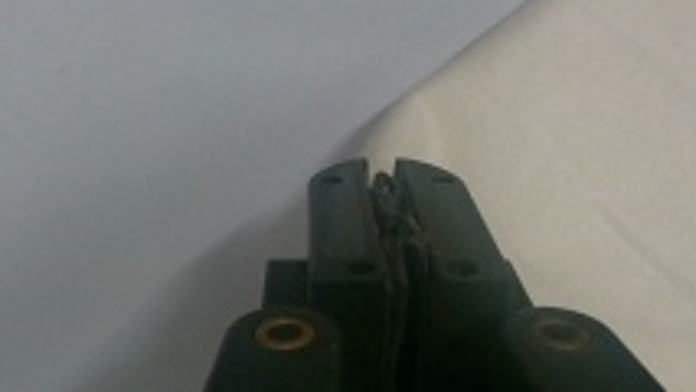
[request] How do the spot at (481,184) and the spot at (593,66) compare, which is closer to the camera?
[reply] The spot at (481,184).
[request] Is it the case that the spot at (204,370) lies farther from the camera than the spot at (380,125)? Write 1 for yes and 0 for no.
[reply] 0
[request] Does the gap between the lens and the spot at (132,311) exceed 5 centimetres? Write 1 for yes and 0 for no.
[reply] 1
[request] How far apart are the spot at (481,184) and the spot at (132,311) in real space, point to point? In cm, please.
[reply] 6 centimetres.
